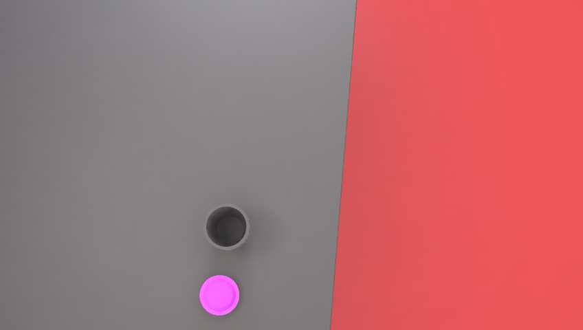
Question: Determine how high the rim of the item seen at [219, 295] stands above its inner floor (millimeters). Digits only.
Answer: 8

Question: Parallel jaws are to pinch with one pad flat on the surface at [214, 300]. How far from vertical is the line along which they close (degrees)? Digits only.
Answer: 1

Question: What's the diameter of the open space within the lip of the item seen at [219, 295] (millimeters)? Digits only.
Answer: 45

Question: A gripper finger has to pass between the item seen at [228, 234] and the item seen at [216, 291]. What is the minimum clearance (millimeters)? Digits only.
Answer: 39

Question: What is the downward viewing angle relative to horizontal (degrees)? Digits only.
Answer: 81

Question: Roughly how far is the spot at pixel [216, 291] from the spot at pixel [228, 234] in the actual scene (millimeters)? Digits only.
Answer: 81

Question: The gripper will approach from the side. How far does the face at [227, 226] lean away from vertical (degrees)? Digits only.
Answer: 90

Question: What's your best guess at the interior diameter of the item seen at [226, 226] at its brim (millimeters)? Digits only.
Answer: 53

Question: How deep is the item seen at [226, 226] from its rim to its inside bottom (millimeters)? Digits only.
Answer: 68

